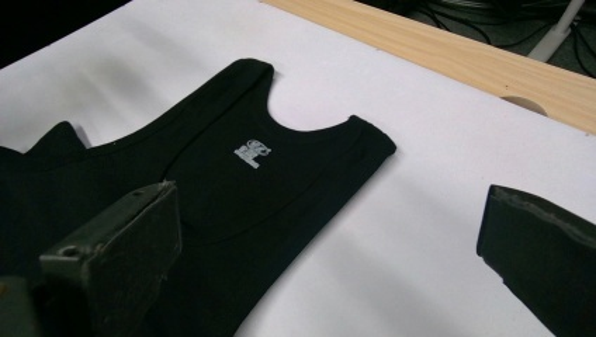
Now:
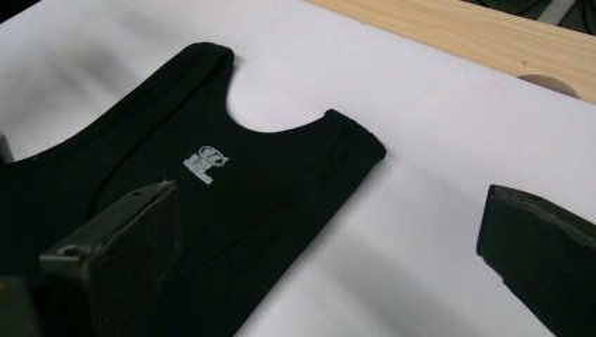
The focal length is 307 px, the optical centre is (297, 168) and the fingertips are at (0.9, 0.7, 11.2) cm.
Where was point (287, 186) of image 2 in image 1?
[319, 171]
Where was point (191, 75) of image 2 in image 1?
[239, 84]
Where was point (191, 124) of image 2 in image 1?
[240, 122]
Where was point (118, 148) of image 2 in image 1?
[180, 139]
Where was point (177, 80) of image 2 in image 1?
[228, 87]
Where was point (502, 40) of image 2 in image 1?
[490, 68]
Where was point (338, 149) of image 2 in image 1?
[359, 145]
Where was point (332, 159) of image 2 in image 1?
[354, 152]
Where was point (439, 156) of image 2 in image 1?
[437, 154]
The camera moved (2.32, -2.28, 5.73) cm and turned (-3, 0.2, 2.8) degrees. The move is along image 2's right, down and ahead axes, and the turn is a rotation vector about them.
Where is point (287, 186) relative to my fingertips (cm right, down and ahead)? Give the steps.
Same point in image 1: (319, 171)
Lens distortion: small
Corrected for the turn = (319, 171) rotated by (3, -0.2, -2.8) degrees = (318, 154)
Parallax in y = 154 − 186 = -32 px
Pixels from centre = 154 − 168 = -14 px
Depth = (focal length × move down − pixels from centre × move ahead) / parallax = (307 × (-2.28) − (-14) × 5.73) / (-32) = (-699.96 − (-80.22)) / (-32) = -619.74 / (-32) = 19.4 cm
Right of the camera = (x − centre x) × depth / focal length = (287 − 297) × 19.4 / 307 = -0.6 cm
Down from the camera = (y − centre y) × depth / focal length = (186 − 168) × 19.4 / 307 = 1.1 cm
From the fingertips = (right, down, depth) − fingertips = (-0.6, 1.1, 19.4) − (0.9, 0.7, 11.2) = (-1.5, 0.4, 8.2) cm
Would the fingertips close on that exact spot? no
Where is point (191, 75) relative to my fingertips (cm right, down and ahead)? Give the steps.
Same point in image 1: (239, 84)
Lens distortion: small
Corrected for the turn = (239, 84) rotated by (3, -0.2, -2.8) degrees = (232, 69)
Parallax in x = 232 − 191 = 41 px
Pixels from centre = 232 − 297 = -65 px
Depth = (focal length × move right − pixels from centre × move ahead) / parallax = (307 × 2.32 − (-65) × 5.73) / 41 = (712.24 − (-372.45)) / 41 = 1084.69 / 41 = 26.5 cm
Right of the camera = (x − centre x) × depth / focal length = (191 − 297) × 26.5 / 307 = -9.1 cm
Down from the camera = (y − centre y) × depth / focal length = (75 − 168) × 26.5 / 307 = -8.0 cm
From the fingertips = (right, down, depth) − fingertips = (-9.1, -8.0, 26.5) − (0.9, 0.7, 11.2) = (-10.0, -8.7, 15.3) cm
Would the fingertips close on that exact spot? no
